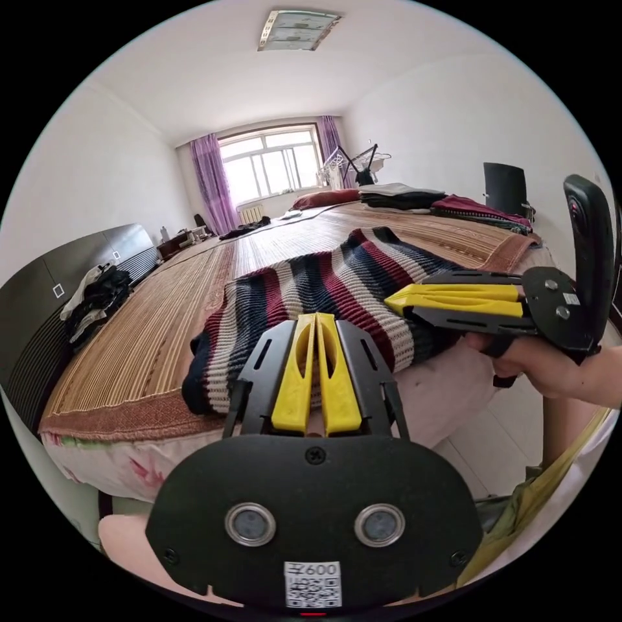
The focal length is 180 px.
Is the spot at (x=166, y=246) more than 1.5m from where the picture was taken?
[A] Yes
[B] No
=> A
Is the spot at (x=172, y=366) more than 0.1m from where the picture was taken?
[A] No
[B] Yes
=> B
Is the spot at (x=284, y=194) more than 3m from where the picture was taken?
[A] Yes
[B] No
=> A
